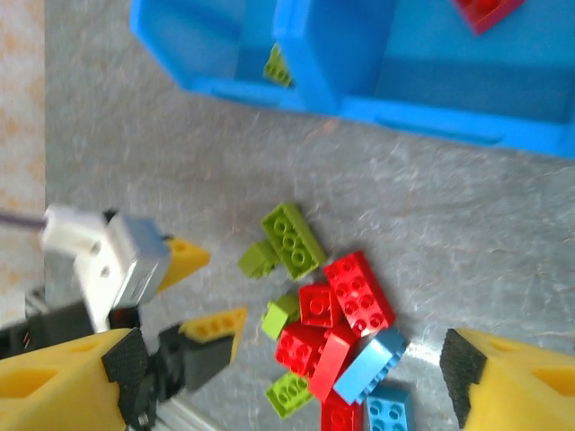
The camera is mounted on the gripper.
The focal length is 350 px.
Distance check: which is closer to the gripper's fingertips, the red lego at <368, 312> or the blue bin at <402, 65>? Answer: The red lego.
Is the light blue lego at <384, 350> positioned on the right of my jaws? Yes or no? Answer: Yes.
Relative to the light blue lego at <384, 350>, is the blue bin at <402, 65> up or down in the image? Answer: Up.
